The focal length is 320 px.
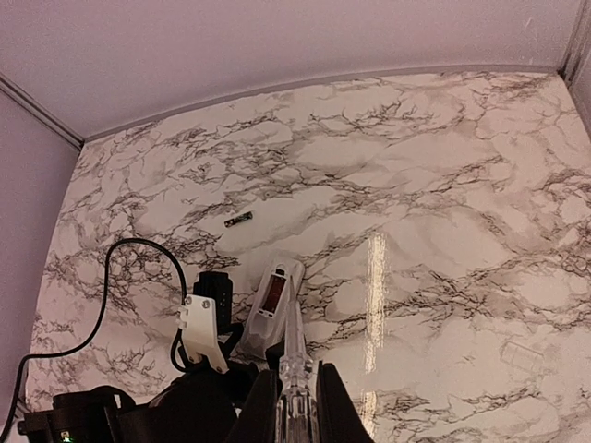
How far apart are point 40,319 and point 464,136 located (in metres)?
0.910

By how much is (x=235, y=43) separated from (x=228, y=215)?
0.985ft

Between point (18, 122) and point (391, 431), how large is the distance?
3.283 ft

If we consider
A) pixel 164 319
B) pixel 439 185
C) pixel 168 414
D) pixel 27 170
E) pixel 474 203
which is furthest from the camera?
pixel 27 170

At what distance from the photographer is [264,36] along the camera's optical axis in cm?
47.6

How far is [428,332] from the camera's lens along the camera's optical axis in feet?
1.083

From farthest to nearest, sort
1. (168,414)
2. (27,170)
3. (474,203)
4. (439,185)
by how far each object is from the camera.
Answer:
(27,170) → (439,185) → (474,203) → (168,414)

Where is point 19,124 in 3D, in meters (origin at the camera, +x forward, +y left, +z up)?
(0.597, 0.699, 0.247)

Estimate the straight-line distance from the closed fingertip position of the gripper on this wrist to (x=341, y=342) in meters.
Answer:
0.289

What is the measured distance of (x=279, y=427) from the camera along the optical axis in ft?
0.234

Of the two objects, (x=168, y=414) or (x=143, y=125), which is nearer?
(x=168, y=414)

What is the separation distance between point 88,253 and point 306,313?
1.543ft

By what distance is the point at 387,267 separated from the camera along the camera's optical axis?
376 mm

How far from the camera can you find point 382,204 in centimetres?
40.9

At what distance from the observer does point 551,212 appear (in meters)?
0.323

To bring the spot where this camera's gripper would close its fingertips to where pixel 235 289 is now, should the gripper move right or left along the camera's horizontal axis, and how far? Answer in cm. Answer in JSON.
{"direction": "left", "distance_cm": 7.6}

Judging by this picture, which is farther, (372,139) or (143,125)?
(143,125)

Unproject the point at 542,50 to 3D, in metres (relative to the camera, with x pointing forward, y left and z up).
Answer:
(0.380, -0.449, 0.298)

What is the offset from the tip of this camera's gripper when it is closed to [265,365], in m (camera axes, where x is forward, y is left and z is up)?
(0.284, 0.031, -0.135)

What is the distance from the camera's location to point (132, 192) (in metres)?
0.581

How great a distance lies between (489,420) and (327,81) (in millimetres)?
566

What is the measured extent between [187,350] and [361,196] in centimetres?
29.0

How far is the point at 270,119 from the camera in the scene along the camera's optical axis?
531 millimetres

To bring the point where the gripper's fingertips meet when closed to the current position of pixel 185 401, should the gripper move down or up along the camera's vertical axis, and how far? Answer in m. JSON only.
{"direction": "down", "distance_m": 0.067}

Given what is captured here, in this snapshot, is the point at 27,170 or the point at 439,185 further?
the point at 27,170

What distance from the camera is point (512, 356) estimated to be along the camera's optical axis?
283 millimetres

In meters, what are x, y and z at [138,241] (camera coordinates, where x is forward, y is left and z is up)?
(0.523, 0.267, -0.039)
